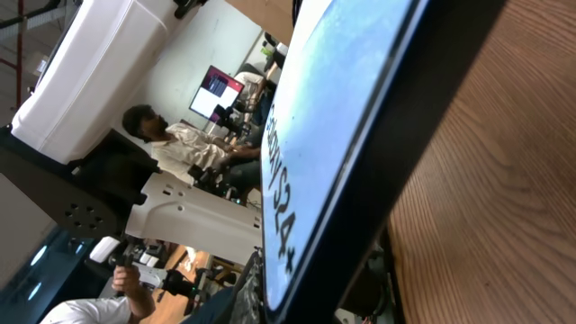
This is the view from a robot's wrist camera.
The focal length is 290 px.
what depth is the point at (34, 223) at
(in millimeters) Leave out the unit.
3842
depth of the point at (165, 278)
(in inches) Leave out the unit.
60.3
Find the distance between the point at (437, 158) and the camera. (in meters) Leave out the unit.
0.468
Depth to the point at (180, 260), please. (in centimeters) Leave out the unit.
215.2
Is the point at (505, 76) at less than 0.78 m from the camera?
yes
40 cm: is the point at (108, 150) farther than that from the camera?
no
